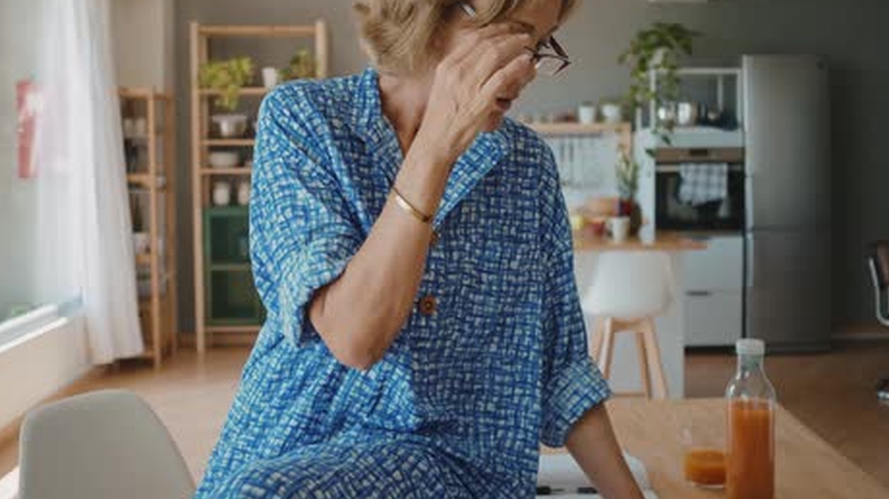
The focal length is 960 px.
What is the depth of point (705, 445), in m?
1.48
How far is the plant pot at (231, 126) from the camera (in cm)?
596.5
